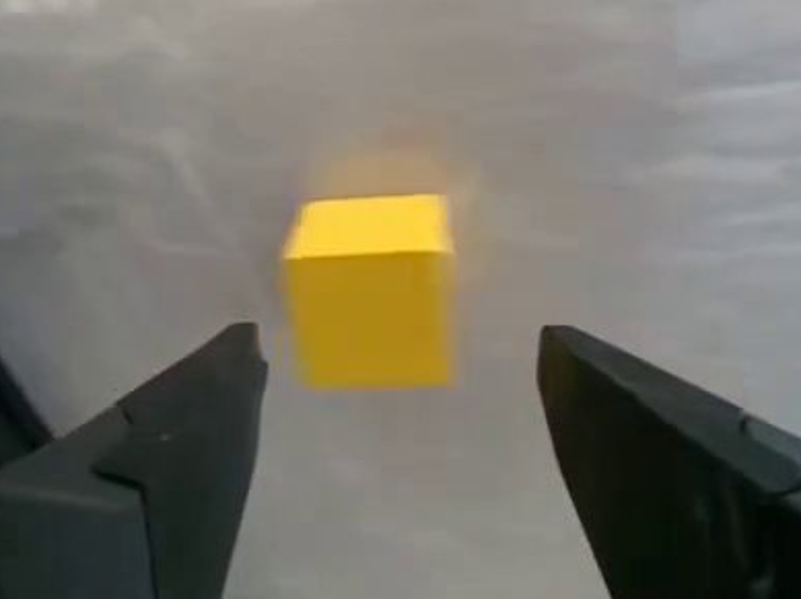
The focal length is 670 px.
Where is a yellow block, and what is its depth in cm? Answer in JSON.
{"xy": [367, 258], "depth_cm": 11.8}
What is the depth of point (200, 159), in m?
0.152
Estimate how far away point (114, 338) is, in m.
0.175
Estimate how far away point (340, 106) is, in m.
0.143
